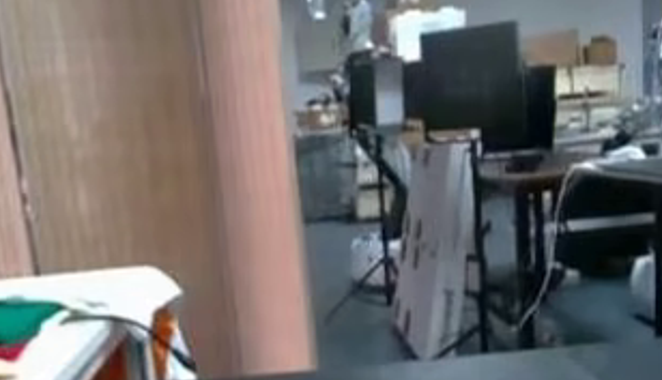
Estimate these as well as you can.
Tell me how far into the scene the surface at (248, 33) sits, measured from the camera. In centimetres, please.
161.3 cm.

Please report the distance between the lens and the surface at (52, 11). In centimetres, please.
172.5 cm.

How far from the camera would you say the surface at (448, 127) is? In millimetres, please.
2347 mm.

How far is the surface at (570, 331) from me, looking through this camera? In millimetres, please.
2993 mm.

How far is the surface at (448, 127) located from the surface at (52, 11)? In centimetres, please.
124.8 cm.

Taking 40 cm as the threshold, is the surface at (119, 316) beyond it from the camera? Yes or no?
Yes.

